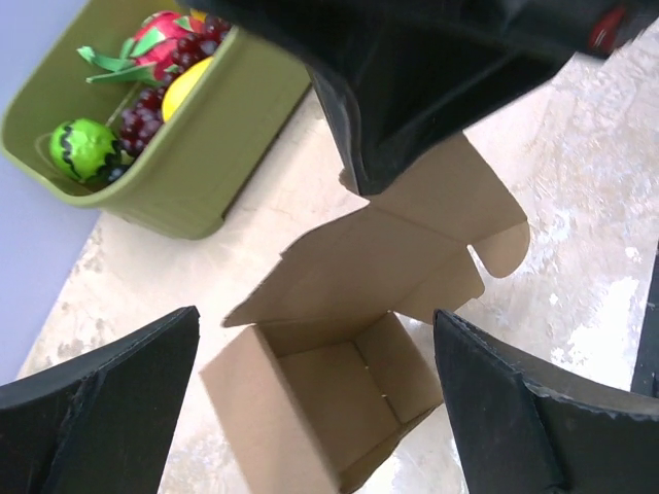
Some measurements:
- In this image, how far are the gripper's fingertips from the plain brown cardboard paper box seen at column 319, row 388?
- 163mm in a straight line.
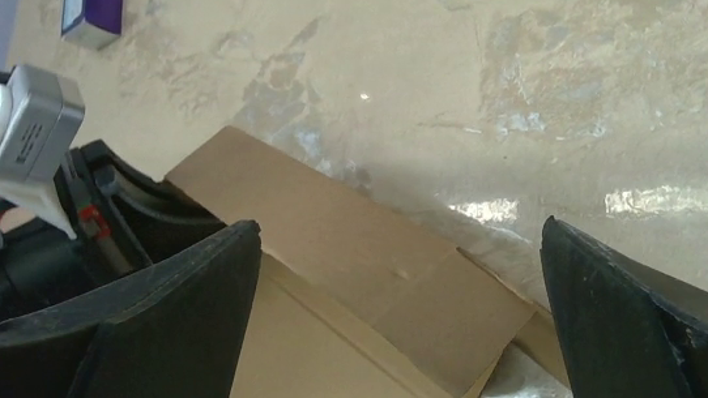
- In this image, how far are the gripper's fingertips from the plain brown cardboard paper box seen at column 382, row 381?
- 184mm in a straight line.
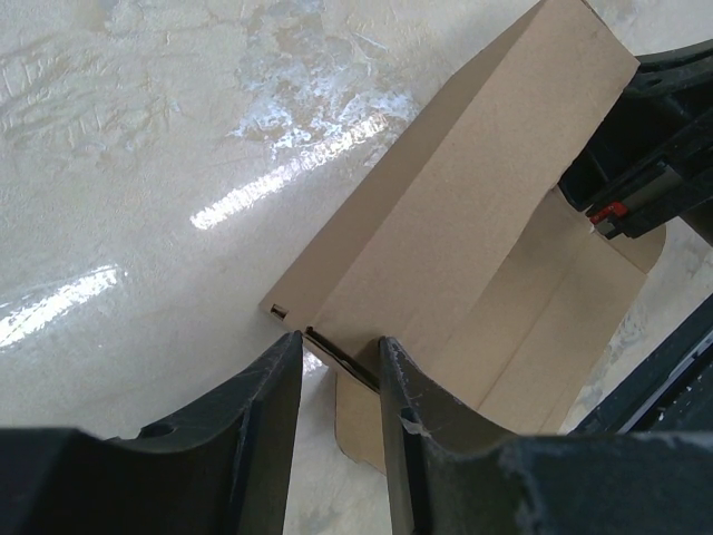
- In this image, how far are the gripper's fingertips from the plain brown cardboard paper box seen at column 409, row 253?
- 41mm in a straight line.
